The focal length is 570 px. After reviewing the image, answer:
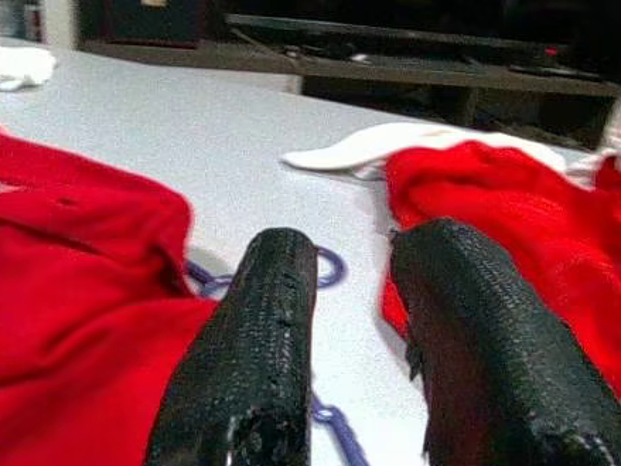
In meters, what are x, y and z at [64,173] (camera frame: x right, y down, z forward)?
(-0.144, -0.035, 0.331)

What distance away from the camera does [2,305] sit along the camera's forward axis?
23.6 centimetres

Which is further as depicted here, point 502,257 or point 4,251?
point 4,251

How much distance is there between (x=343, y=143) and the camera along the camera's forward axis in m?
0.607

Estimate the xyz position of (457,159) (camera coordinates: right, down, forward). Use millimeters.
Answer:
(121, -61, 462)

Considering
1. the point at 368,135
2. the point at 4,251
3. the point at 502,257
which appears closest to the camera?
the point at 502,257

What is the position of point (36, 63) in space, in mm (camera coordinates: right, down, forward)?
(-357, -221, 724)

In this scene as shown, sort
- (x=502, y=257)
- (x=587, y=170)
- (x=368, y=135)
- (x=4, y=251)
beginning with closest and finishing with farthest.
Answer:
(x=502, y=257) < (x=4, y=251) < (x=587, y=170) < (x=368, y=135)

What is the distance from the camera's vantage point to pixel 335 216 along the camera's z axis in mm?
474

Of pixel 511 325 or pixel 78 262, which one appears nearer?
pixel 511 325

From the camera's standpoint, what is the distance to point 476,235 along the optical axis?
8.9 centimetres

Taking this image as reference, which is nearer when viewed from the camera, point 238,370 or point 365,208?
point 238,370

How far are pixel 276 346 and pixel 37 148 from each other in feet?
1.038

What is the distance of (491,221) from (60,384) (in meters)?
0.260

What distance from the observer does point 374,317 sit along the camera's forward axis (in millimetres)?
351

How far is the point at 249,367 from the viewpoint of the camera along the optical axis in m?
0.065

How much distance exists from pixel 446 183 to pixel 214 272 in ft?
0.640

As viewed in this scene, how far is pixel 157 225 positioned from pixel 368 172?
0.982 ft

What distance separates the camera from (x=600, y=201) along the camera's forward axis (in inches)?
15.14

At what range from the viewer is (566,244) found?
0.337m

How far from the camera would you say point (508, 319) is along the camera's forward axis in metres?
0.069

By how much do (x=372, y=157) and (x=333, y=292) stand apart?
21.5cm
